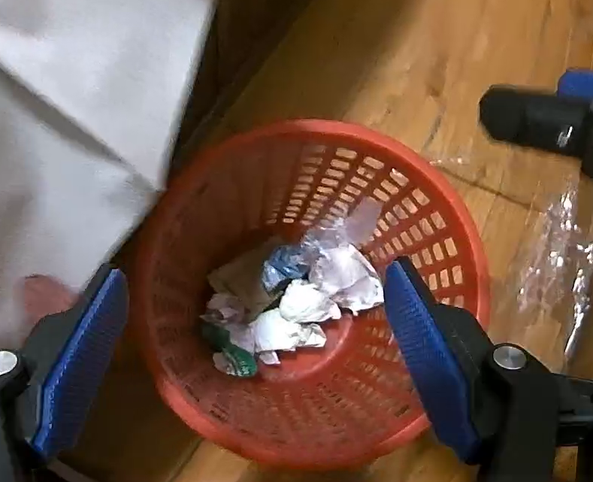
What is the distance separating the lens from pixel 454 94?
0.65 m

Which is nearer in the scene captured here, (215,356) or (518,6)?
(215,356)

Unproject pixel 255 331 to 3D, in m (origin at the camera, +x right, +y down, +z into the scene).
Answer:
(-0.043, 0.098, 0.495)

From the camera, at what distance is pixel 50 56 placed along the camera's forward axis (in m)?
0.12

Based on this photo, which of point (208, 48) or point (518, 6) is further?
point (518, 6)

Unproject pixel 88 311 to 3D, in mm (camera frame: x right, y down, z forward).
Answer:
(-44, 17, 92)

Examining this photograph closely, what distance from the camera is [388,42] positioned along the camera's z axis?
652 millimetres

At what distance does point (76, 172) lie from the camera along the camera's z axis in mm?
144

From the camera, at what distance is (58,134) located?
0.13 m

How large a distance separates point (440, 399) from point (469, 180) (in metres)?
0.60

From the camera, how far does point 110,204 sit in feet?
0.53

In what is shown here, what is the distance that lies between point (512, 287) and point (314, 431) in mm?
376

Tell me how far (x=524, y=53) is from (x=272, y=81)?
1.475 feet

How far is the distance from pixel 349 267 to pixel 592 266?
1.366ft

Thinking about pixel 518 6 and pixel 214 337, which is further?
pixel 518 6

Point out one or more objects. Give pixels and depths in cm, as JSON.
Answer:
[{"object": "trash", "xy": [299, 298], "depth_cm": 50.3}]

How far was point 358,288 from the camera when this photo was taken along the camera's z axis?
52.0 cm

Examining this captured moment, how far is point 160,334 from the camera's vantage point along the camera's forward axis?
1.093ft
